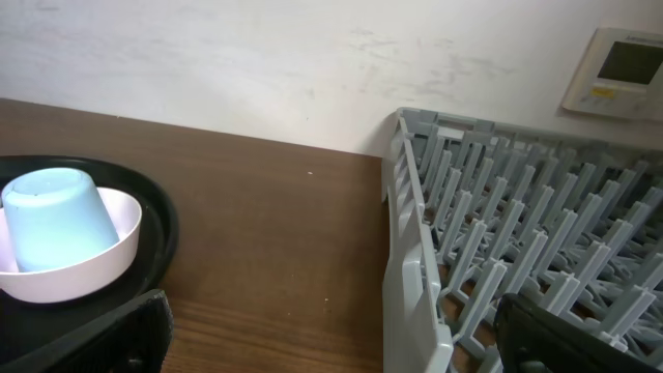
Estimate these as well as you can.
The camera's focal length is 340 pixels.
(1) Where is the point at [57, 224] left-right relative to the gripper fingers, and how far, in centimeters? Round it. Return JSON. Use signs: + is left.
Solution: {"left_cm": 21}
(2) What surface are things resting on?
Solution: A brown wooden tabletop
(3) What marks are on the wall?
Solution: Grey scuffs and smudges
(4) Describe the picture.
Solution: A grey dish rack with upright prongs stands on a brown wooden table against a scuffed white wall, with an upside-down light blue cup in a pale pink bowl on a black round tray at the left and a white device with a dark screen on the wall at the right.
